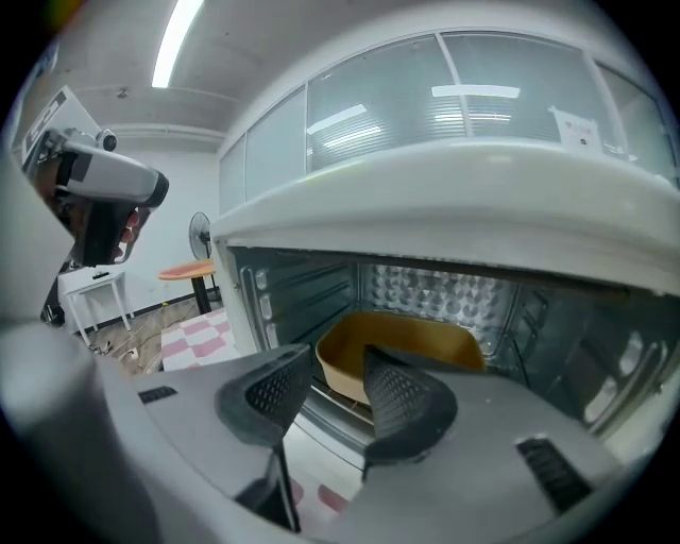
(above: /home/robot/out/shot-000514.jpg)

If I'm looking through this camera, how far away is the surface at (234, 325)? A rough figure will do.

I'd say 16 cm.

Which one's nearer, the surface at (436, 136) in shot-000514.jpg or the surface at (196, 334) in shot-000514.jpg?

Pretty sure it's the surface at (196, 334) in shot-000514.jpg.

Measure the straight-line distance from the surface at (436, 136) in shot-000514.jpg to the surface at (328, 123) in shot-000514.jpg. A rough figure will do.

About 74 cm, straight-line.

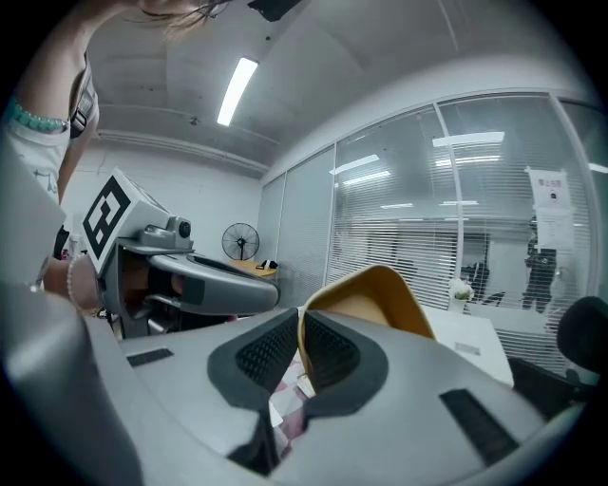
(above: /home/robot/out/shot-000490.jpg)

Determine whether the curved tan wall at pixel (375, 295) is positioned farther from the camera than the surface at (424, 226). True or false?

False

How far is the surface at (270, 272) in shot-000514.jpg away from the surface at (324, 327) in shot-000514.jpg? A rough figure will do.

That's roughly 15 cm.

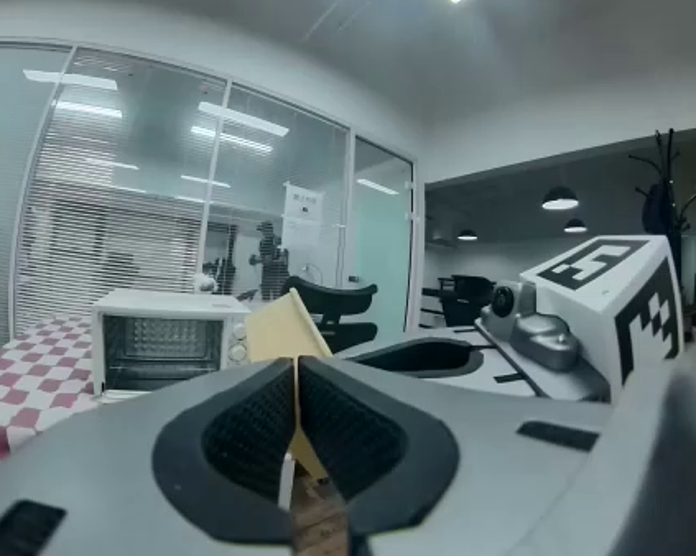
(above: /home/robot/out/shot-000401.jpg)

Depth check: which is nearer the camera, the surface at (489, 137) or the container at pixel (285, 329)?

the container at pixel (285, 329)

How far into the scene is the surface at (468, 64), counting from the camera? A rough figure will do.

The surface at (468, 64) sits about 191 cm away.

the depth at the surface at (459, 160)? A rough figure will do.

Close to 226 cm.

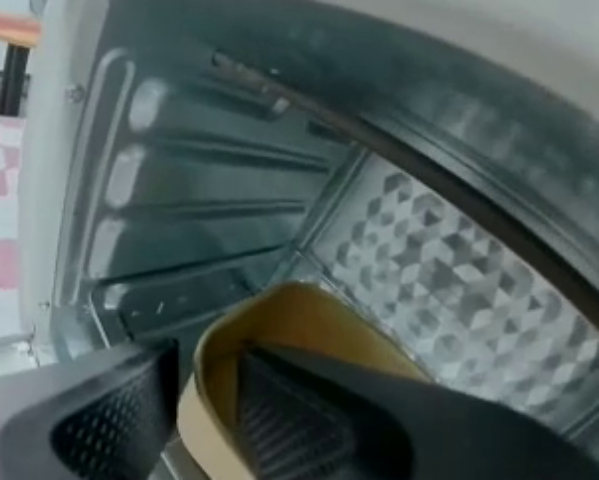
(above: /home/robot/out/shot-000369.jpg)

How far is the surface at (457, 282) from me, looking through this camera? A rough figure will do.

I'd say 24 cm.

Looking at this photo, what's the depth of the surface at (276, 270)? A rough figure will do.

Maybe 30 cm.

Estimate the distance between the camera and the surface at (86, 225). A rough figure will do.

About 11 cm.

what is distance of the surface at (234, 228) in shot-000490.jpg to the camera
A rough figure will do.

282 cm from the camera.

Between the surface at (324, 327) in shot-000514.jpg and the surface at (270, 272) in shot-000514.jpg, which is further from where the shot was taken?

That's the surface at (324, 327) in shot-000514.jpg.

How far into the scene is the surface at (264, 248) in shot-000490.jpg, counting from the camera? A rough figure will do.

The surface at (264, 248) in shot-000490.jpg sits about 268 cm away.

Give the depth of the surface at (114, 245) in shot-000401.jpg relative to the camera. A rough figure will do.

Its depth is about 95 cm.

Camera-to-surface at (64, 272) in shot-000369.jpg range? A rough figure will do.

I'd say 12 cm.

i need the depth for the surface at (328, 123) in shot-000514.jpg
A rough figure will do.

91 cm, roughly.

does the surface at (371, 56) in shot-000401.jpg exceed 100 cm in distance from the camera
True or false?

True

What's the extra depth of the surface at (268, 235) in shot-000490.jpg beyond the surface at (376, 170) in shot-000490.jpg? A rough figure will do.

Around 153 cm, I think.

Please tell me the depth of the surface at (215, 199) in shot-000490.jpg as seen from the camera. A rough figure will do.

Somewhere near 269 cm.

